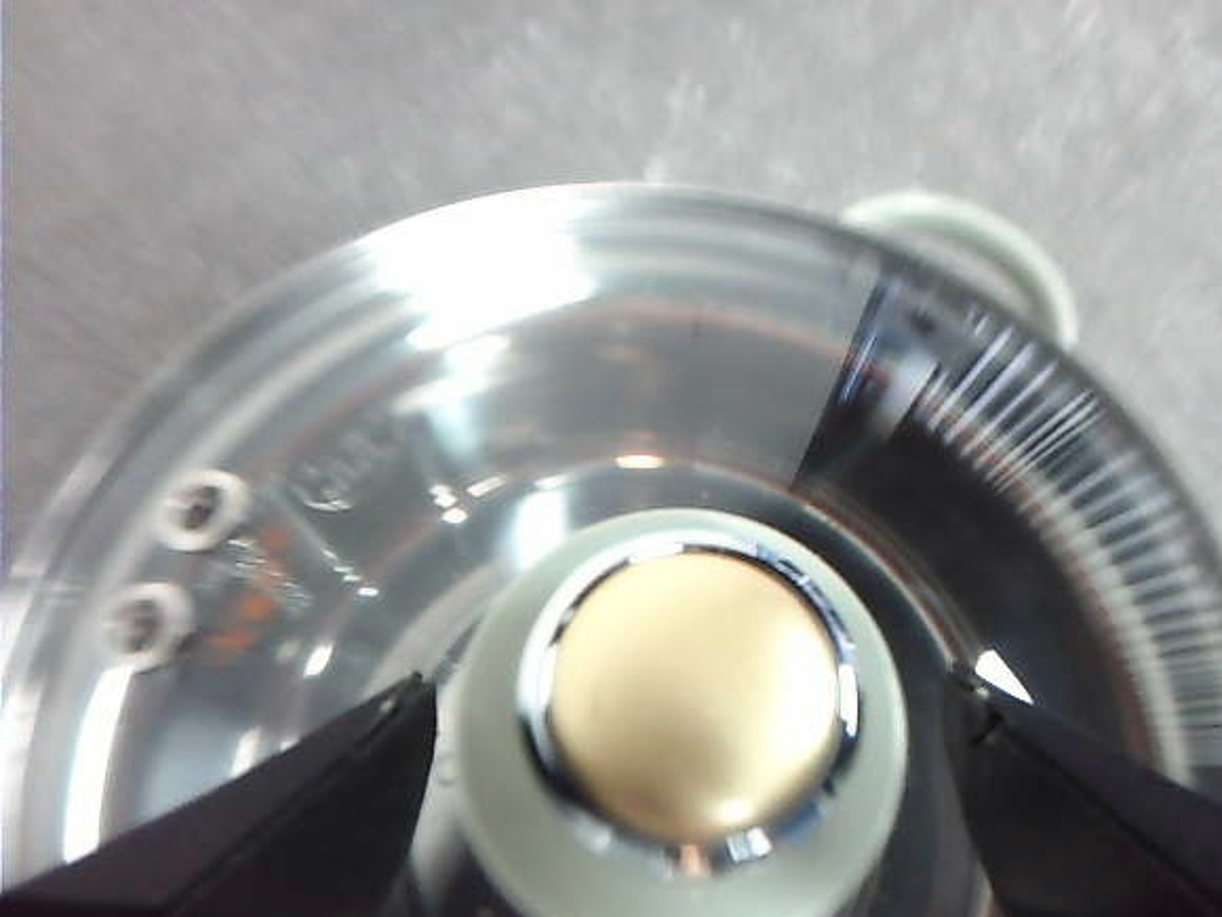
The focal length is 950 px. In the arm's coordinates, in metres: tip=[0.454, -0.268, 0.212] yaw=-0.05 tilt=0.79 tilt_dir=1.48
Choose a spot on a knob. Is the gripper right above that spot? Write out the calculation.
Knob: pixel (685, 728)
Going straight down, the gripper lands at: (688, 700)
Offset right in the picture: about 0.000 m
Offset up in the picture: about -0.004 m
Picture right, in the arm's axes = (cos(yaw), sin(yaw)) = (cos(-0.05), sin(-0.05)) = (0.999, -0.050)
Picture up, in the arm's axes = (-sin(yaw), cos(yaw)) = (0.050, 0.999)
Move = offset right * picture right + offset up * picture up = 0.000 * (0.999, -0.050) + (-0.004) * (0.050, 0.999) = (0.000, -0.004) m
New position = tip + move = (0.454, -0.268) + (0.000, -0.004) = (0.454, -0.272) m
Distance to move = sqrt(0.000^2 + (-0.004)^2) = 0.004 m
Lined up (within 0.02 m)? 0.004 < 0.02, so yes
